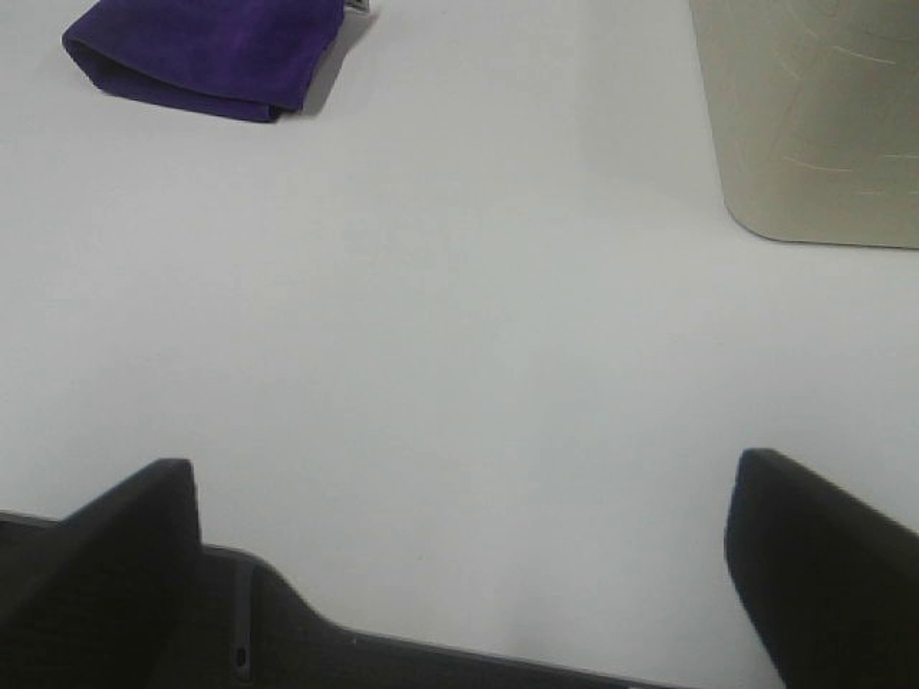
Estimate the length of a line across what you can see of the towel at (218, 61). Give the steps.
Real size ≈ 17.0 cm
Edges: (73, 61), (319, 61)
Size in the image = 319 - 73 = 246 px
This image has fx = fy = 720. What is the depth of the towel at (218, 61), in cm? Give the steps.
Distance = focal length · real size / size in the image = 720 · 17.0 / 246 = 49.8 cm
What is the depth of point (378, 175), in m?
0.475
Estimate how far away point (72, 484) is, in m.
0.364
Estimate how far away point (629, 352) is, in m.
0.402
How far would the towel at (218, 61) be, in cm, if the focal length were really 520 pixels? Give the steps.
Distance = focal length · real size / size in the image = 520 · 17.0 / 246 = 35.9 cm
